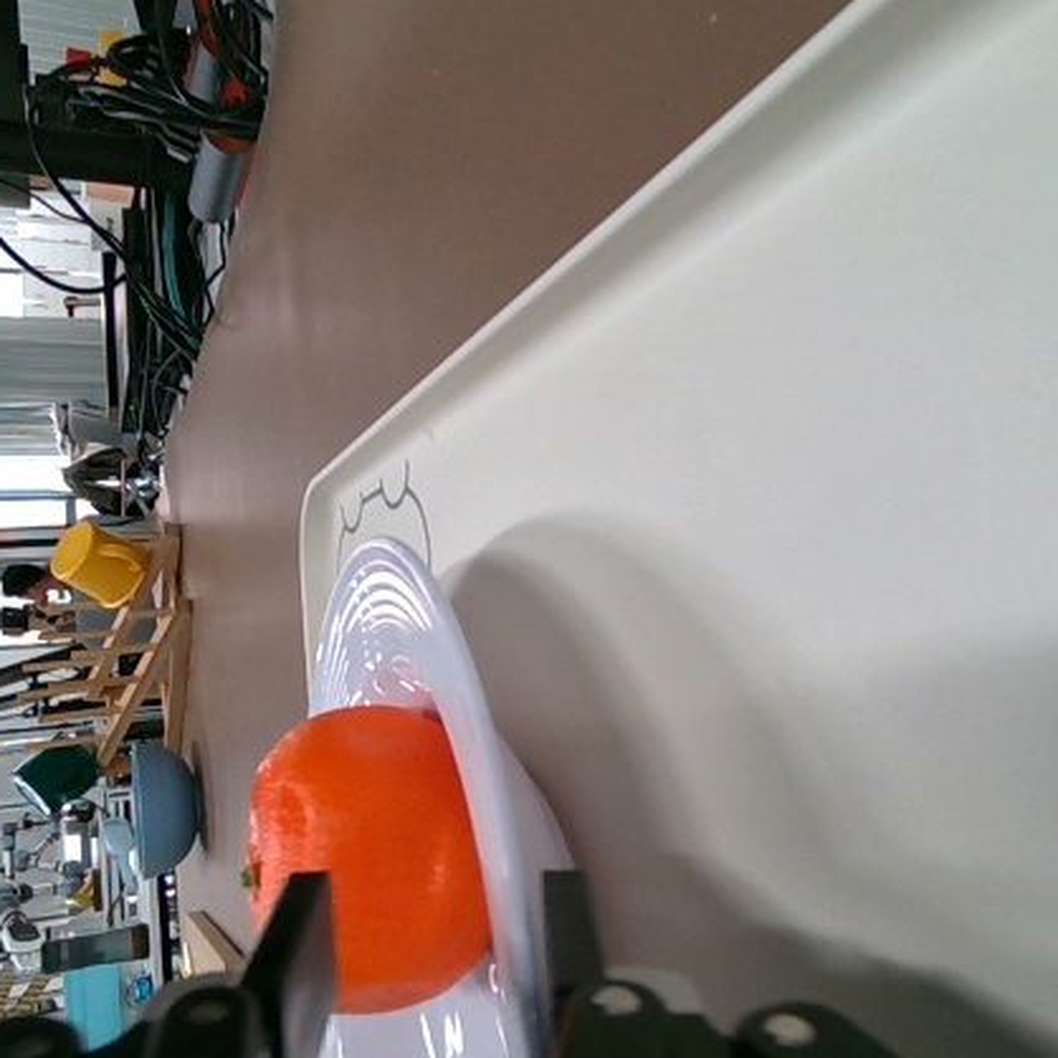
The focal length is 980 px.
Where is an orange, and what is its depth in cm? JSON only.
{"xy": [355, 793], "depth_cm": 20.7}
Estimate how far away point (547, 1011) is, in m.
0.13
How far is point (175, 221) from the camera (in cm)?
84.2
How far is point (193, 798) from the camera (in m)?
0.95
